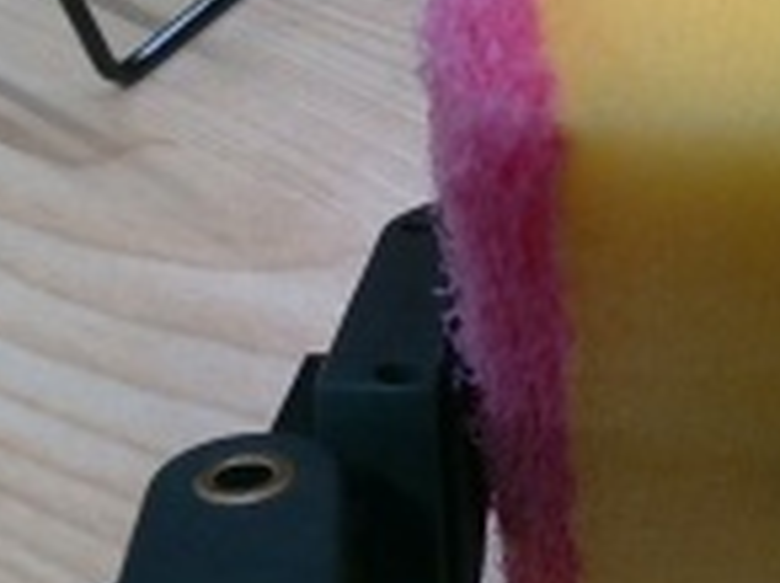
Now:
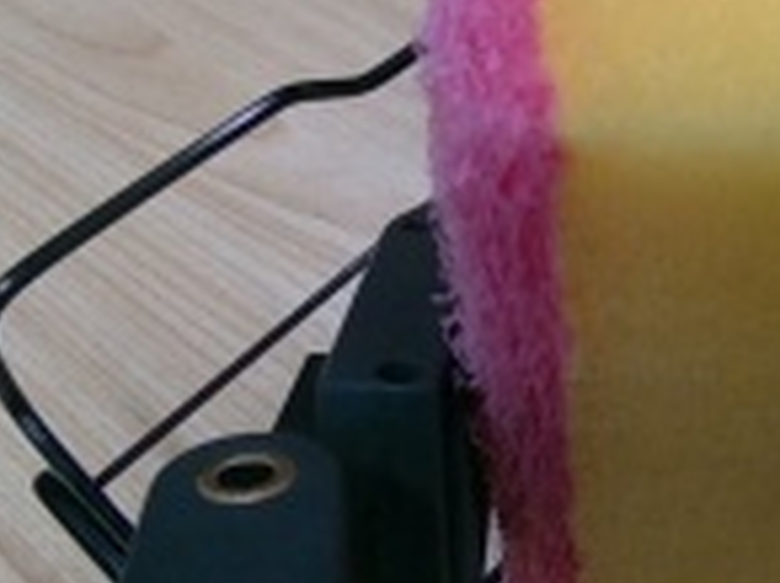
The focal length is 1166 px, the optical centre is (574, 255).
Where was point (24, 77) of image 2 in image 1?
out of view
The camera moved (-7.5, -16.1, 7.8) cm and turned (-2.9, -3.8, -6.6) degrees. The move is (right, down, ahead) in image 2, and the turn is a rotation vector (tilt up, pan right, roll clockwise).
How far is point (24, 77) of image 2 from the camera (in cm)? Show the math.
Match in image 1: out of view, so can't triangulate
Depth by eye ≈ 26.8 cm
